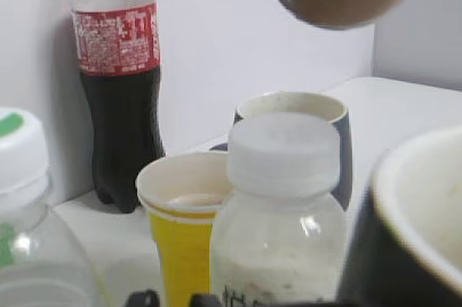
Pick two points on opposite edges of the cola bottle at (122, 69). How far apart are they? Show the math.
Real size ≈ 5.8 cm
Endpoints: (80, 73), (160, 67)
Apparent size = √((160 - 80)² + (73 - 67)²) = 80 px
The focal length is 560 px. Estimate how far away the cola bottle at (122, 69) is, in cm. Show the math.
Depth = focal length × real size / apparent size = 560 × 5.8 / 80 = 40.6 cm
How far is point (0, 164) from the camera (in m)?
0.129
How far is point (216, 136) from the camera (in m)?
0.575
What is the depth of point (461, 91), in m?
0.652
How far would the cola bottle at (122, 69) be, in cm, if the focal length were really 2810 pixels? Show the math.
Depth = focal length × real size / apparent size = 2810 × 5.8 / 80 = 203.7 cm
